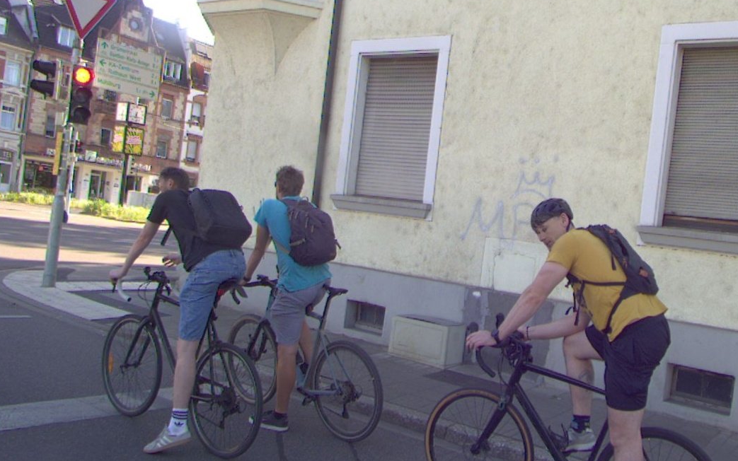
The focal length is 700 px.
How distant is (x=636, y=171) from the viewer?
660 cm

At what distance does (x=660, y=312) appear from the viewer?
343cm

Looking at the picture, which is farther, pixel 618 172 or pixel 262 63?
pixel 262 63

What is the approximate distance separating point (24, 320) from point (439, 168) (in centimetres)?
492

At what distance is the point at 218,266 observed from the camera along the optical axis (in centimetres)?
449

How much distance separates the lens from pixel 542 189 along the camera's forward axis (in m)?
7.25

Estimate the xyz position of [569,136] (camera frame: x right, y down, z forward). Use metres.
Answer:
(2.09, -0.95, 7.05)

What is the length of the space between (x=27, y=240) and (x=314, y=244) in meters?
16.0

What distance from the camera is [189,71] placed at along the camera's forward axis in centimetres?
7043

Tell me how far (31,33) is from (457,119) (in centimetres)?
5943

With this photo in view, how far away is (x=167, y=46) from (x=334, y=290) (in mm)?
70254

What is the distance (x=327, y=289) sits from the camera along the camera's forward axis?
5175 mm

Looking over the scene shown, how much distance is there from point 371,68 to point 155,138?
2443 inches

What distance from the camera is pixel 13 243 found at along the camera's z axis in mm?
17552

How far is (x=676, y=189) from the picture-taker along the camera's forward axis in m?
6.50

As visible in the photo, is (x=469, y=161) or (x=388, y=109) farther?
(x=388, y=109)

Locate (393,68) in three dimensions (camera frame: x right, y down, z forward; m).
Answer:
(0.33, -1.97, 8.87)

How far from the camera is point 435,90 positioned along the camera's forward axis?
818cm

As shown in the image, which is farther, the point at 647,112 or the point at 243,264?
the point at 647,112

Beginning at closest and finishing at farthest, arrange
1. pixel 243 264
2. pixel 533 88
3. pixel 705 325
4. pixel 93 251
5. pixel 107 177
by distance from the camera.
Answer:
pixel 243 264
pixel 705 325
pixel 533 88
pixel 93 251
pixel 107 177

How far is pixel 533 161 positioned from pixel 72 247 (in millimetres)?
14534

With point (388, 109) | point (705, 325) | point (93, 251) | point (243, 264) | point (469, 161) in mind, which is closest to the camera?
point (243, 264)

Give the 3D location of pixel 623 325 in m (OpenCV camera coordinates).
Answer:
(1.28, 0.46, 3.36)
